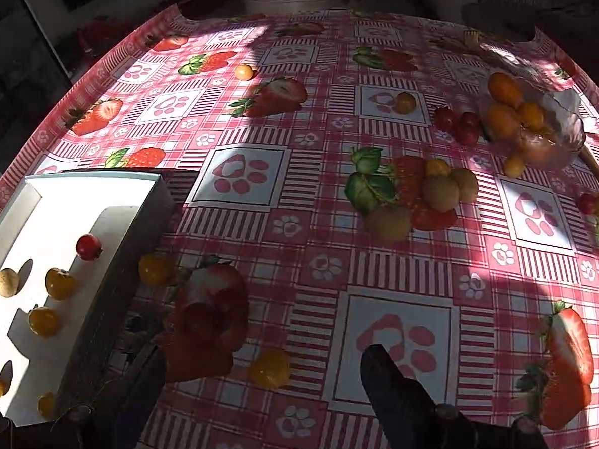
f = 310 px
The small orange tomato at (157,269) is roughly one inch across.
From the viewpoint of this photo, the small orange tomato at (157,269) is seven inches away.
